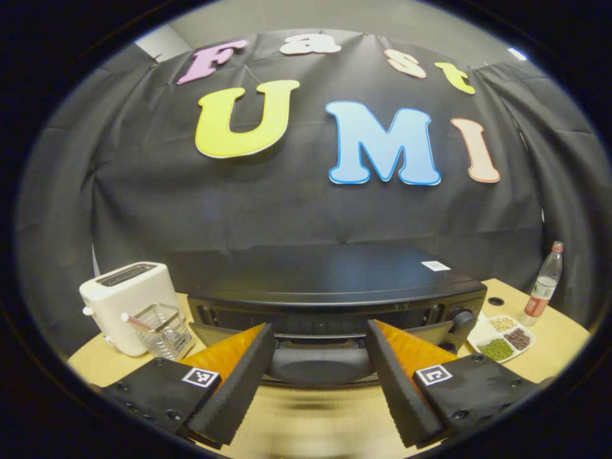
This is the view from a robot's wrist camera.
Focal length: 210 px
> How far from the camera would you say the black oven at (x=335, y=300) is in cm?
around 18.4 centimeters
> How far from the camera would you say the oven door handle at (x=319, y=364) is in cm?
around 11.4 centimeters
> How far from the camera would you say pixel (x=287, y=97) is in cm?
around 50.7 centimeters
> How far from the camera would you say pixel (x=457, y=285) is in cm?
around 17.9 centimeters
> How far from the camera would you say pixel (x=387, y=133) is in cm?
around 51.9 centimeters
